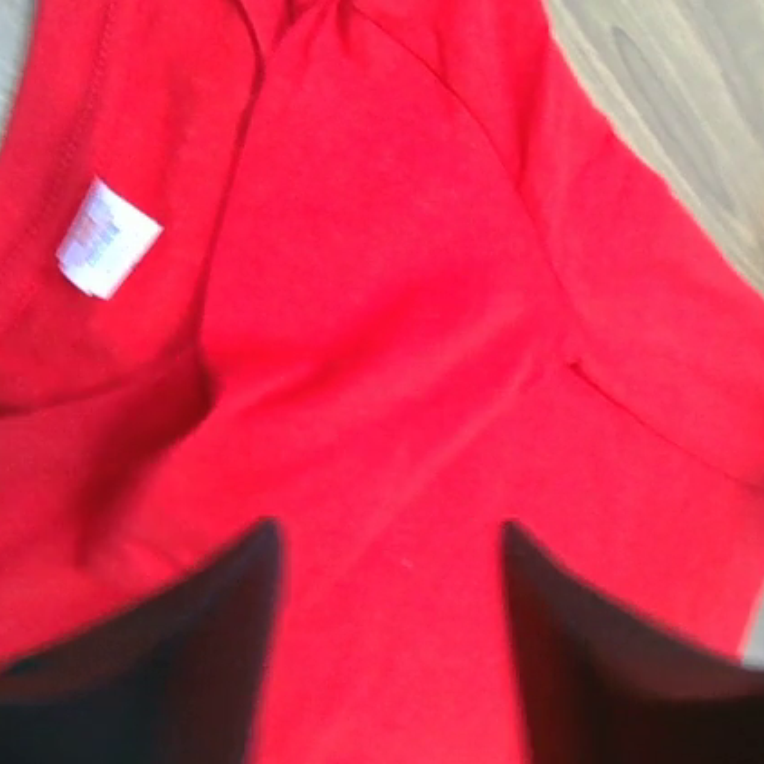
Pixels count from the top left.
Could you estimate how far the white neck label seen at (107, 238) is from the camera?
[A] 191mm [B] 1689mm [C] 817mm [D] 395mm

[A]

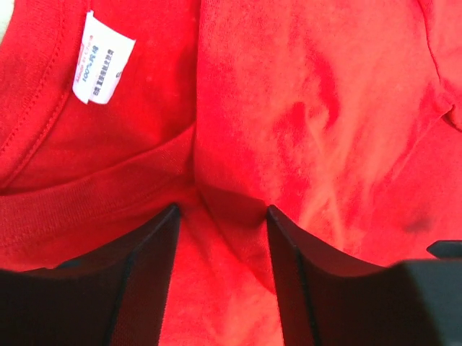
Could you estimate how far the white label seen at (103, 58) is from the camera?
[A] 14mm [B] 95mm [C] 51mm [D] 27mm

[B]

